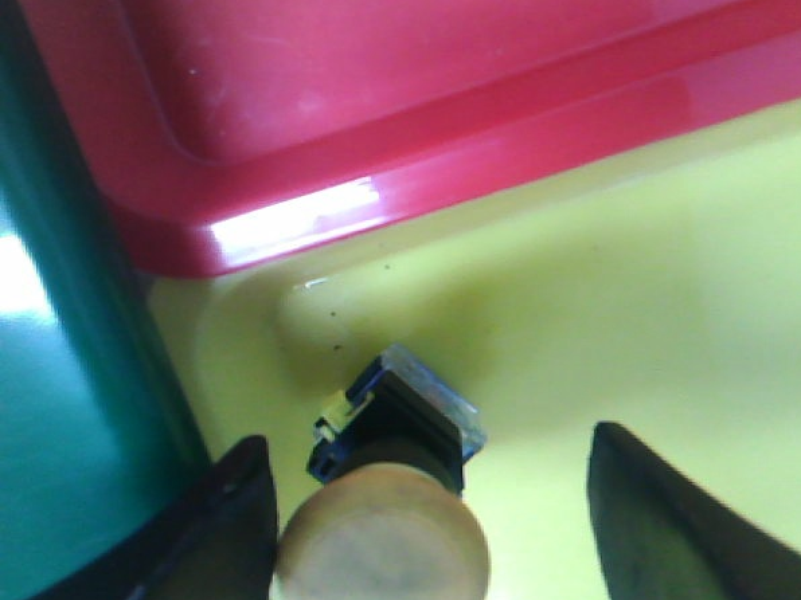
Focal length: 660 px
If something struck the yellow tray at pixel x=664, y=289 on its right as seen in the photo, would the yellow tray at pixel x=664, y=289 move toward the middle or the edge of the frame?
The middle
If this image were projected onto a see-through screen, is the red tray at pixel x=258, y=128 on the left or right for viewers on the projector's side?
Left
